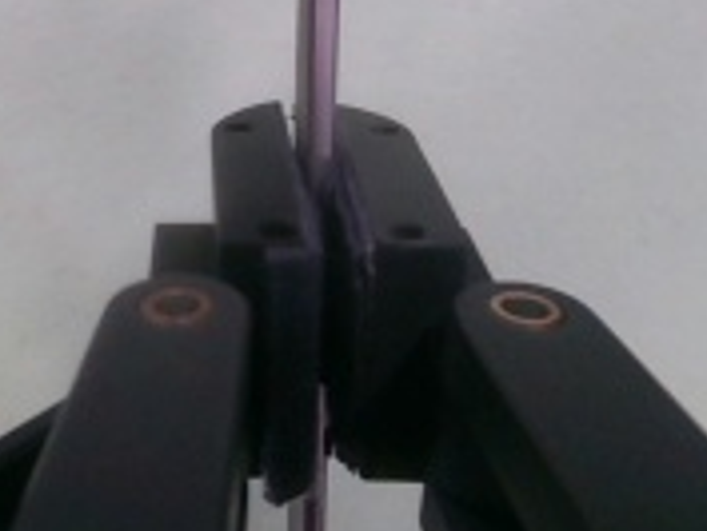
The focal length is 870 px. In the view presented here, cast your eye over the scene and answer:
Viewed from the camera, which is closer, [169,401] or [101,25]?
[169,401]

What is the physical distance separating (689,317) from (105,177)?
0.110 meters

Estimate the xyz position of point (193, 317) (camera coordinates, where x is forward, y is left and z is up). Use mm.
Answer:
(77, 15, -5)

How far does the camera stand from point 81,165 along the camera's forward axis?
0.436 feet

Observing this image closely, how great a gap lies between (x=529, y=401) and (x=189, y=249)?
0.040 m

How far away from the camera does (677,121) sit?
6.79 inches

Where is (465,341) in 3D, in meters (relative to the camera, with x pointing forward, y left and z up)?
(0.079, -0.010, -0.007)

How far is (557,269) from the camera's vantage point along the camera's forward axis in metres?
0.161

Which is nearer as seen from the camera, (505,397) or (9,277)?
(505,397)

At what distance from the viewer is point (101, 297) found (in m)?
0.133

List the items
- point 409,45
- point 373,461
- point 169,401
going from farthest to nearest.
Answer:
point 409,45 > point 373,461 > point 169,401

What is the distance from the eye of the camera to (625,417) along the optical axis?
6.9cm

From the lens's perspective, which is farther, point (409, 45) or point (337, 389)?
point (409, 45)

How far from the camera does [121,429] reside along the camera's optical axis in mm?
63

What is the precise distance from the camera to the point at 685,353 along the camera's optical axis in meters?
0.170

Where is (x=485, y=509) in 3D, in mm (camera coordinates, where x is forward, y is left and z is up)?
(81, -12, -22)

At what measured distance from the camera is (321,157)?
10.3 centimetres

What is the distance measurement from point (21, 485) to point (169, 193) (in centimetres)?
7.6

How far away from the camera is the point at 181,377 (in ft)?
0.227

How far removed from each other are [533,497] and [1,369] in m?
0.090

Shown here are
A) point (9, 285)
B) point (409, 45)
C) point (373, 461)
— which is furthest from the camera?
point (409, 45)

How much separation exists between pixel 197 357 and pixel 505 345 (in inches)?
1.05

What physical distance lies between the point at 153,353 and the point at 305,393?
2.2cm
